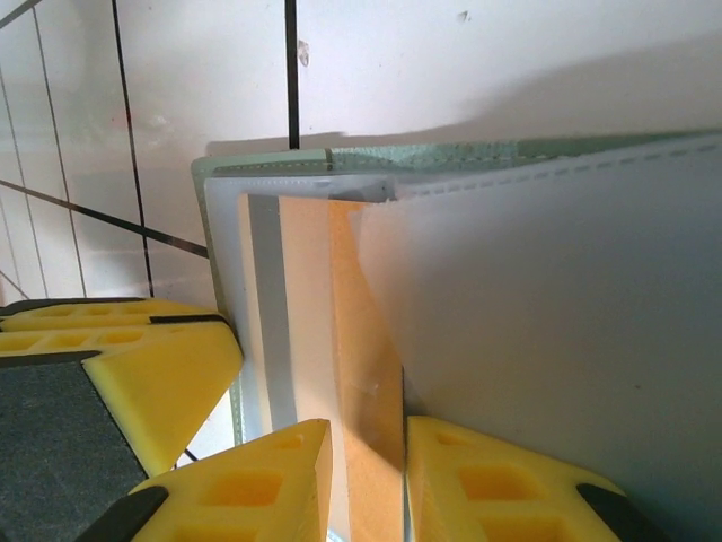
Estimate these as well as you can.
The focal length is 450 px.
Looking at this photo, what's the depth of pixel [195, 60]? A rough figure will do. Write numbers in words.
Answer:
Thirteen centimetres
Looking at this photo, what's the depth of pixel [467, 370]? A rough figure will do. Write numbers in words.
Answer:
Eight centimetres
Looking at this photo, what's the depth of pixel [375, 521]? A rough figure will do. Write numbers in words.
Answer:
Ten centimetres
